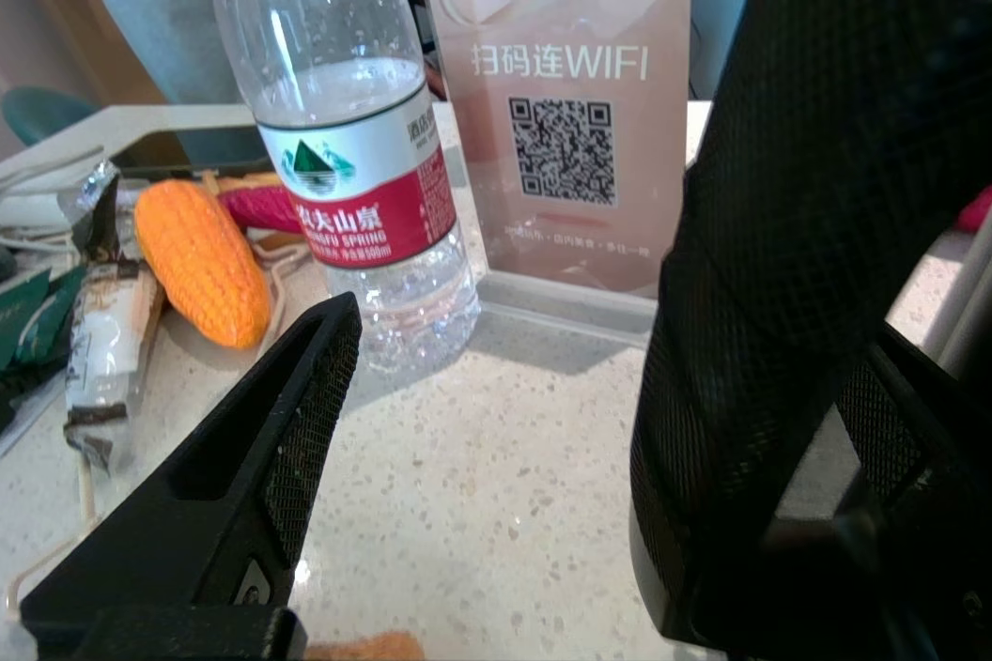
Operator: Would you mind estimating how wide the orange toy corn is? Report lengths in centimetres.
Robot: 5 cm
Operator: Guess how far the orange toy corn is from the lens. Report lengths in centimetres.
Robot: 31 cm
